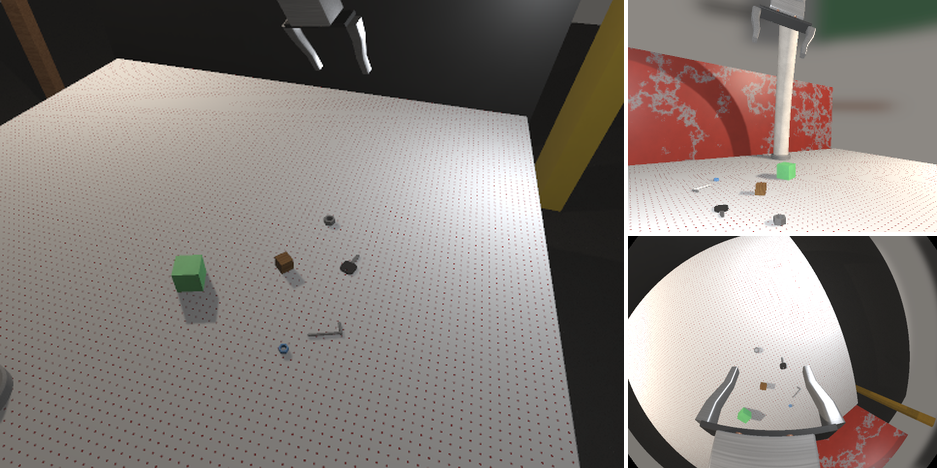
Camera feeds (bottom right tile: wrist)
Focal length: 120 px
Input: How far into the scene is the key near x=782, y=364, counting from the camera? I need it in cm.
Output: 44.5 cm
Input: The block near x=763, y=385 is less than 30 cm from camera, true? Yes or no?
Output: no
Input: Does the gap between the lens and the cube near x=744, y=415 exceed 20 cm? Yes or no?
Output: yes
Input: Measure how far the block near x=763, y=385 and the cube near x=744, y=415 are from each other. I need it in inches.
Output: 5.8 in
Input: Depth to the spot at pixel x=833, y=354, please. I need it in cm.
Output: 50.3 cm
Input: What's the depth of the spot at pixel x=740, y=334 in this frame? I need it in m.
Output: 0.400 m
